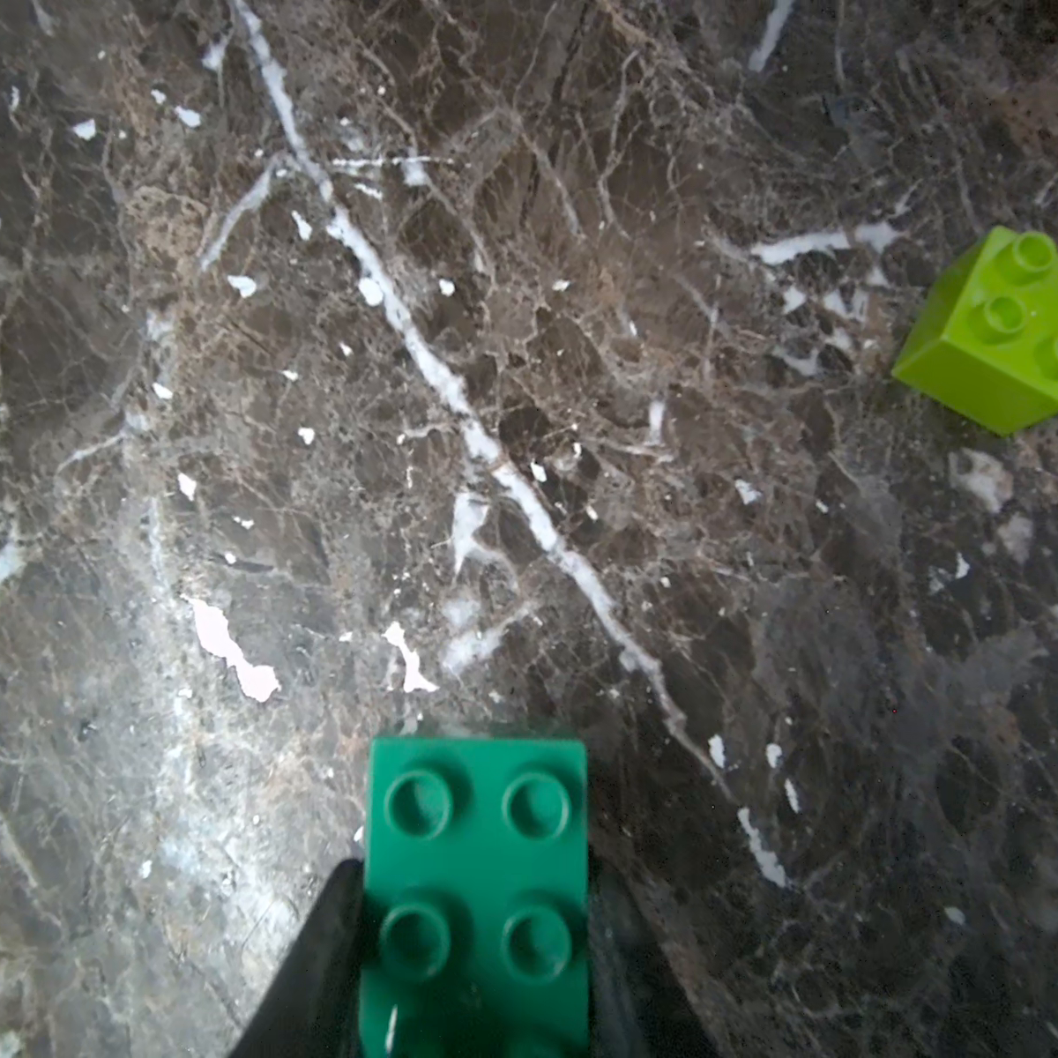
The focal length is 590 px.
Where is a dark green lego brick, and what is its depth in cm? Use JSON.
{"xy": [472, 982], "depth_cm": 7.8}
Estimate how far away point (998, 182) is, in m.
0.162
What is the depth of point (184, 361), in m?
0.162
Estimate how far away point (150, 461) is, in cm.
15.8
